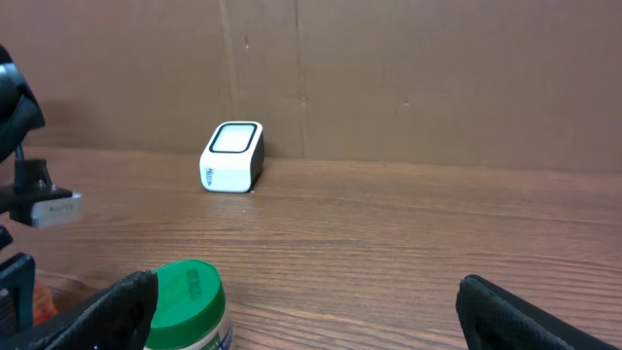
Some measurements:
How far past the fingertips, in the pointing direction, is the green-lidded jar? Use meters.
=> Approx. 0.079 metres
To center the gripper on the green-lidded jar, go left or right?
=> Left
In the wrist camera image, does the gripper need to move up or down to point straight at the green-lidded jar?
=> Down
